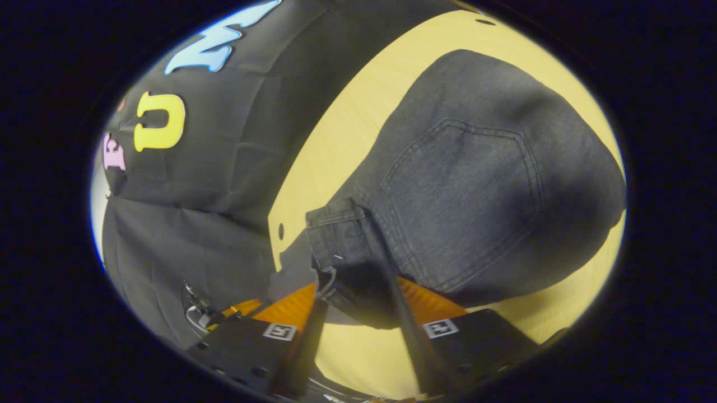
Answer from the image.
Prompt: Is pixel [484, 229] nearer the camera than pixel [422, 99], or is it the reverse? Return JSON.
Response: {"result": "pixel [484, 229]"}

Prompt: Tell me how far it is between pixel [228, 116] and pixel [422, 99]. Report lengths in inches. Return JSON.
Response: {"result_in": 22.1}

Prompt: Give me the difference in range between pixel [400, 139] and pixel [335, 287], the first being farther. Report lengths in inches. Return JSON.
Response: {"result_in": 1.4}

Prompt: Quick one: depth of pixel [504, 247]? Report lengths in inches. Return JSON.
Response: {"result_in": 3.1}

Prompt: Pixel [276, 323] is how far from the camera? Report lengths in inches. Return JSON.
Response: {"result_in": 2.6}

